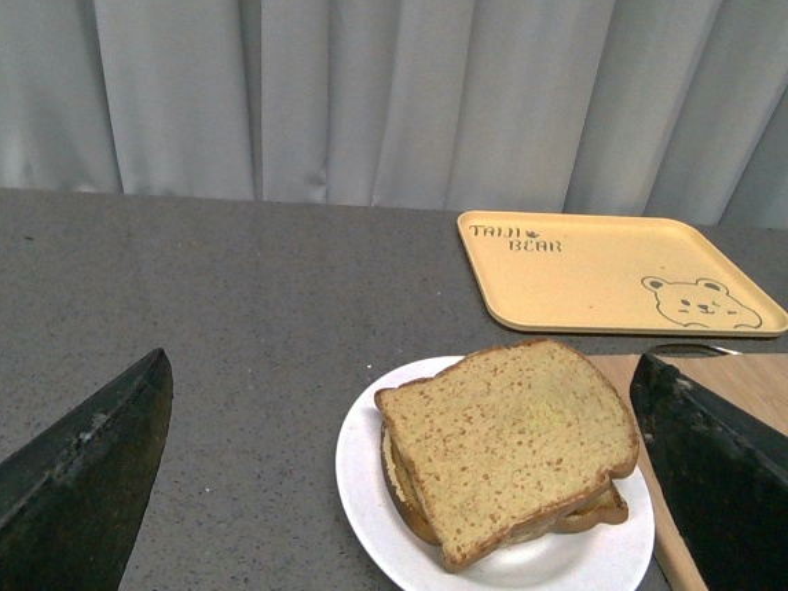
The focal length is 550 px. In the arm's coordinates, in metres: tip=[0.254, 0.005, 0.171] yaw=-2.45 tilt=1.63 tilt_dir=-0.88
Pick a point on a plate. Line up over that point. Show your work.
Plate: at (603, 557)
Where the gripper would land: below the picture
Offset right in the picture ≈ 0.146 m
Offset up in the picture ≈ 0.125 m
Picture right, in the arm's axes = (cos(yaw), sin(yaw)) = (cos(-2.45), sin(-2.45)) = (-0.770, -0.638)
Picture up, in the arm's axes = (-sin(yaw), cos(yaw)) = (0.638, -0.770)
Move = offset right × picture right + offset up × picture up = 0.146 × (-0.770, -0.638) + 0.125 × (0.638, -0.770) = (-0.033, -0.189) m
Goal = tip + move = (0.254, 0.005) + (-0.033, -0.189) = (0.221, -0.184) m
Distance to move = √((-0.033)² + (-0.189)²) = 0.192 m
Lined up before moving (within 0.02 m)? 0.192 ≥ 0.02, so no
